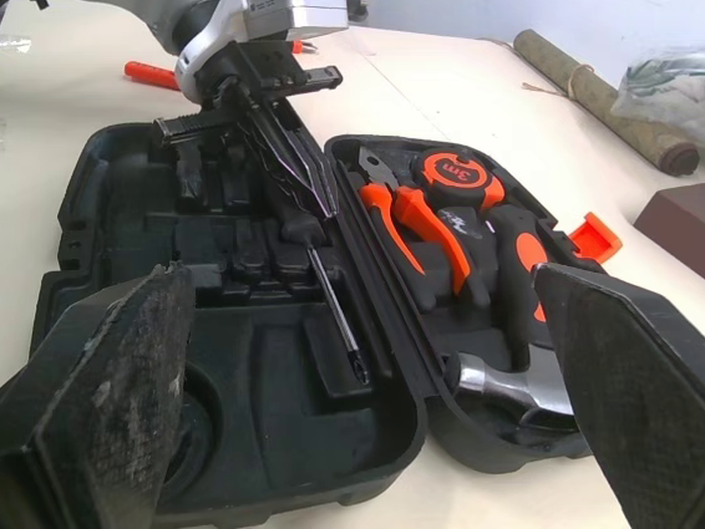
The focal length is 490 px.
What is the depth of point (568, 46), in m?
0.752
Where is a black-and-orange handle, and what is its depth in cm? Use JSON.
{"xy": [451, 177], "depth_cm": 34.2}
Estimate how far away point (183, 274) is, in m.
0.095
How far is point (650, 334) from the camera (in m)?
0.065
